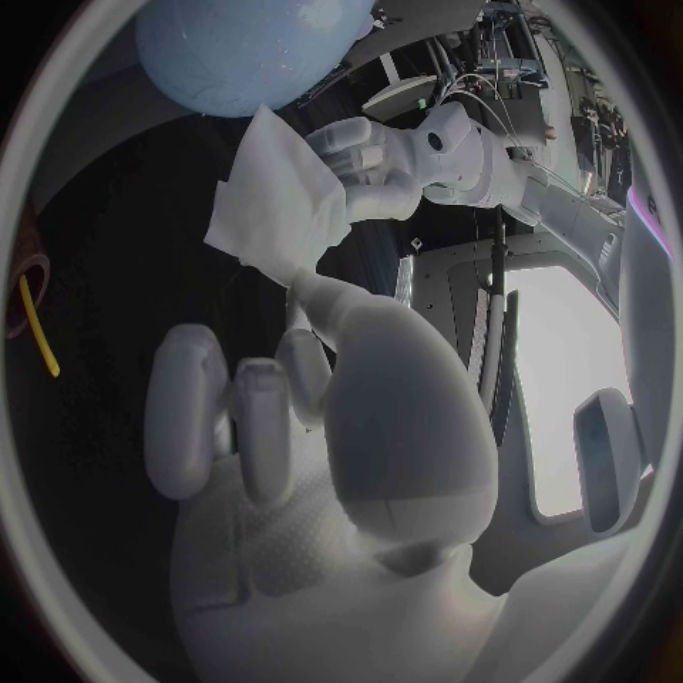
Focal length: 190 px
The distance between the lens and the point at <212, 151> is 1.5 feet.
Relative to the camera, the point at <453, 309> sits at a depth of 5.8 feet.
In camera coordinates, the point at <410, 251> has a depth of 8.7 feet.
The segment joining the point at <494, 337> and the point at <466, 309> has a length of 5.1 feet.
